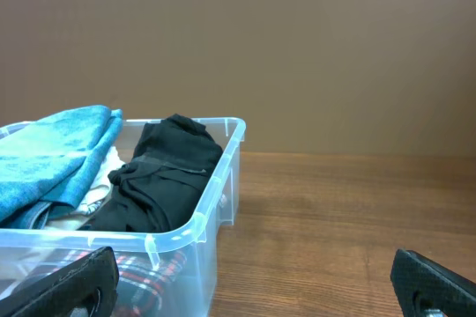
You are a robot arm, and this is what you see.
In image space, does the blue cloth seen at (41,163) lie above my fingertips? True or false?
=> True
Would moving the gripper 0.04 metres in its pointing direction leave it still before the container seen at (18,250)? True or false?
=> True
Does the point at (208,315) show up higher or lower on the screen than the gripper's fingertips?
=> Lower
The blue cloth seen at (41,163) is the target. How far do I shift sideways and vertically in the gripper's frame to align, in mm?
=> 263 millimetres to the left; 75 millimetres down
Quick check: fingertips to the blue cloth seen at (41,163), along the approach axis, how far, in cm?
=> 22.9 centimetres
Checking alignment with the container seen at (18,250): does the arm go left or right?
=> Left
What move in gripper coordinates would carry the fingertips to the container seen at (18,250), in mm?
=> 188 millimetres to the left; 85 millimetres down; 96 millimetres forward
